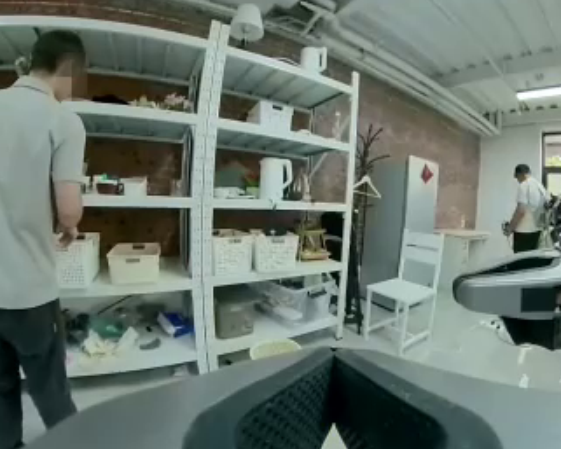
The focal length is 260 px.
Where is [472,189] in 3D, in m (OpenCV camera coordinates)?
(3.475, -0.654, 4.008)

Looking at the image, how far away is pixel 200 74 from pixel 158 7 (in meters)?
0.756

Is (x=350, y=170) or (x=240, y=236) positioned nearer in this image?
(x=240, y=236)

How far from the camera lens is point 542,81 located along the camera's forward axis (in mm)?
2147

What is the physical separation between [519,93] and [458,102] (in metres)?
0.802

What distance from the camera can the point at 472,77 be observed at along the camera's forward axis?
249.0cm

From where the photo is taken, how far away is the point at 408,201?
220.7 cm

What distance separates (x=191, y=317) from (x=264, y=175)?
1058 millimetres

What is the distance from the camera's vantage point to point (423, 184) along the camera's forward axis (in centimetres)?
228.3

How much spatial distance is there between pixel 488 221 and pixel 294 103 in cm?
428.1

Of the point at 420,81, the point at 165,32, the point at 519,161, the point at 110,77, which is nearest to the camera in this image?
the point at 165,32

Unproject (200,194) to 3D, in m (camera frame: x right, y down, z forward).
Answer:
(-0.412, -0.151, 1.348)

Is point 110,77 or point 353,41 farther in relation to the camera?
point 353,41

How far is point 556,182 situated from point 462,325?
3693 mm

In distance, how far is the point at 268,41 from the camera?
206.5 cm

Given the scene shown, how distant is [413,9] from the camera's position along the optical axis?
1829 millimetres

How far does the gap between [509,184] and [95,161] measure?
224.00 inches

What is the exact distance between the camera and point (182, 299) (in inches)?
75.42

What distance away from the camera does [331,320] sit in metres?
1.860

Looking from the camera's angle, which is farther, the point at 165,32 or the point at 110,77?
the point at 110,77

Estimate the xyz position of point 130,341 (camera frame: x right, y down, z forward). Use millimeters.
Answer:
(-878, 661, 1390)

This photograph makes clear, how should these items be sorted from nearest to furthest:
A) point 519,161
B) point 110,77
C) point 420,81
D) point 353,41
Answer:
point 110,77 < point 353,41 < point 420,81 < point 519,161

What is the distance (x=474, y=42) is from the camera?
5.941ft
